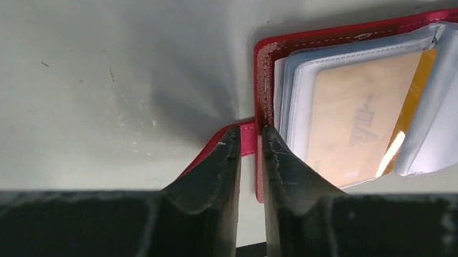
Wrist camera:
Q: With the gripper at the image centre, which of its sides is more likely to bump the gold credit card @ (361, 90), right or left?
A: right
Q: Which half of the frame is the worse place to drop a tool that must not touch the gold credit card @ (361, 90), left or right?
A: right
